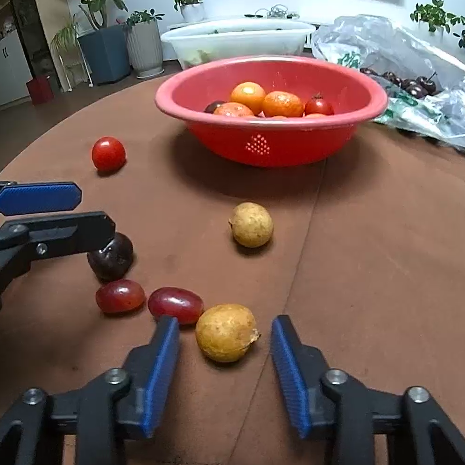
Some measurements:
Input: What is the depth of the red tomato near (107,154) relative to the dark fruit near (109,264), as seen from the camera: closer or farther?
A. closer B. farther
Output: B. farther
Input: From the camera's point of view, does the small yellow fruit near (226,331) need to move closer or farther to get to the red bowl near (260,142)?
A. farther B. closer
Output: A. farther
Input: Regarding the picture, is the red bowl near (260,142) down or up from the small yellow fruit near (226,331)?
A. up B. down
Output: A. up
Input: Is the small yellow fruit near (226,331) too wide to fit between gripper fingers opened all the way to 59 millimeters?
A. No B. Yes
Output: A. No
Input: quick one: does the small yellow fruit near (226,331) move right or left to get to the dark fruit near (109,264)?
A. right B. left
Output: B. left
Input: Direction in the image for moving the small yellow fruit near (226,331) to the red tomato near (107,154)? Choose up or down.
A. down B. up
Output: B. up
Input: Down or up in the picture: which way must the dark fruit near (109,264) go to end up at the red bowl near (260,142)?
A. down B. up
Output: B. up
Input: Which way, left or right, should the red tomato near (107,154) be dragged across the image to reach the red bowl near (260,142)?
A. left B. right
Output: B. right
